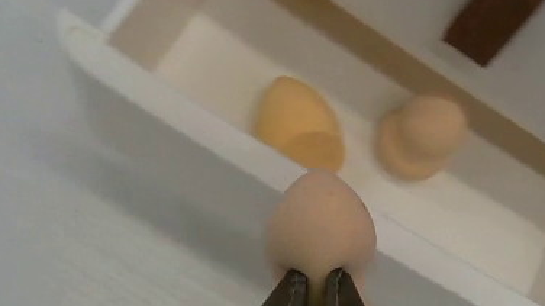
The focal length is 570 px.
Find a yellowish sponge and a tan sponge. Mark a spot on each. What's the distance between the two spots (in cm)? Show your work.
Yellowish sponge: at (296, 121), depth ≈ 25.8 cm
Tan sponge: at (422, 134), depth ≈ 26.3 cm
Difference across the image ≈ 5.8 cm
Depth difference = 26.3 - 25.8 = 0.5 cm
Total distance = sqrt(difference across the image^2 + depth difference^2) = sqrt(5.8^2 + 0.5^2) = 5.8 cm
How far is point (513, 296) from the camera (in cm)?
23.0
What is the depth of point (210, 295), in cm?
34.0
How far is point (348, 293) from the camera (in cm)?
12.5
